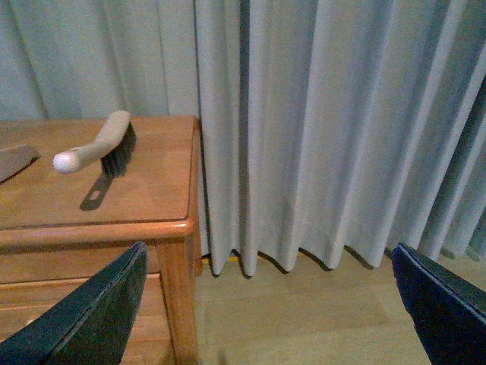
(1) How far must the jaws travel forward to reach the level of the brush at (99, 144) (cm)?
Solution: 28.4cm
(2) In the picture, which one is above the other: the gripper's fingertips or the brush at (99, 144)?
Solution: the brush at (99, 144)
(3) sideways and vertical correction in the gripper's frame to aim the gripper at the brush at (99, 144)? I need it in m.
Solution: 0.193m left, then 0.078m down
